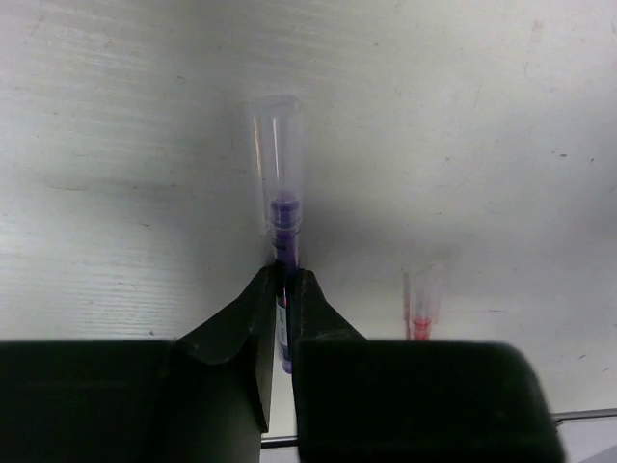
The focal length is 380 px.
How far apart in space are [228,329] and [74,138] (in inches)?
2.57

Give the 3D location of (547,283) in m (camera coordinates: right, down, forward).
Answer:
(0.125, 0.024, 0.191)

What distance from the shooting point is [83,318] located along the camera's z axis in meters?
0.150

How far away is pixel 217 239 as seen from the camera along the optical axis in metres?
0.132

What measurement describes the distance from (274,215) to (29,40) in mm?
77

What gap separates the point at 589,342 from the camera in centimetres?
25.3

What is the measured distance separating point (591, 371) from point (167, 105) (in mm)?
358

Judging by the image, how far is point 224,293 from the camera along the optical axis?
0.503ft

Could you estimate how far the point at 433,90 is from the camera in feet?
0.352

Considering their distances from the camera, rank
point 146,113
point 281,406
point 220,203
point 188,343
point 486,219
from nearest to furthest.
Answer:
point 188,343 → point 146,113 → point 220,203 → point 486,219 → point 281,406

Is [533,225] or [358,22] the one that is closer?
[358,22]

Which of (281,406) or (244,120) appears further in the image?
(281,406)

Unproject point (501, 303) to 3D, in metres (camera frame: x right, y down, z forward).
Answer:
(0.105, 0.036, 0.197)

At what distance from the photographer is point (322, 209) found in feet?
0.430

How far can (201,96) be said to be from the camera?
9.8 centimetres

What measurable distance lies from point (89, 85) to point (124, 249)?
0.056m

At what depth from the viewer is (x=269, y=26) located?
8.9cm
